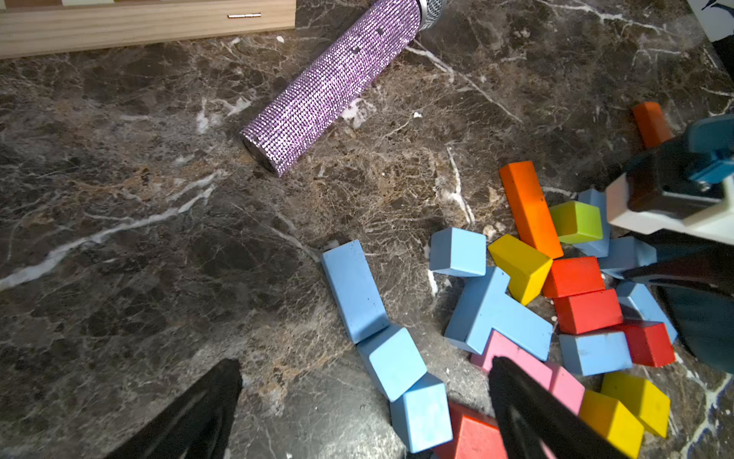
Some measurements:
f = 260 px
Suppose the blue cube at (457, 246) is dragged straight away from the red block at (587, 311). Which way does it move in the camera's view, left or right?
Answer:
Left
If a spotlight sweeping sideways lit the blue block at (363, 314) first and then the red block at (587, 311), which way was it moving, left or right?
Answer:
Right
